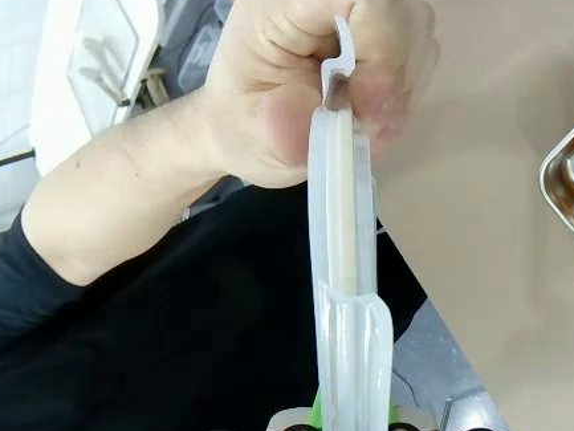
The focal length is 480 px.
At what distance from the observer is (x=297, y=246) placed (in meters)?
0.67

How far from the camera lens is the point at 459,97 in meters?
0.46

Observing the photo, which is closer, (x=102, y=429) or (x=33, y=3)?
(x=102, y=429)

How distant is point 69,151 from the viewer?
4.442 ft

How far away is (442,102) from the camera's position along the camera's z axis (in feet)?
1.57

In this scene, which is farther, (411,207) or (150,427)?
(411,207)

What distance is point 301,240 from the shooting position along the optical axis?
26.45 inches

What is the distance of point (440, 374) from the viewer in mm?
1728

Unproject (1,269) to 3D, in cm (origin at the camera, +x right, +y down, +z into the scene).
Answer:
(-28.3, 4.8, 41.5)

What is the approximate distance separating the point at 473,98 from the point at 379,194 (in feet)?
0.57

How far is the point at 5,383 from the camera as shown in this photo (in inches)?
16.80

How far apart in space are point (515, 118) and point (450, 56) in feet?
0.31

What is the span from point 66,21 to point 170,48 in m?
1.12

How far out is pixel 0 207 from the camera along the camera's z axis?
244.5 cm

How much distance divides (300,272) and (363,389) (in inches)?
22.10

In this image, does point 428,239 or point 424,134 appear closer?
point 424,134

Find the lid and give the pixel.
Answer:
(346,312)

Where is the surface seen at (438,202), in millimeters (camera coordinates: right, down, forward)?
(169, -16, 521)
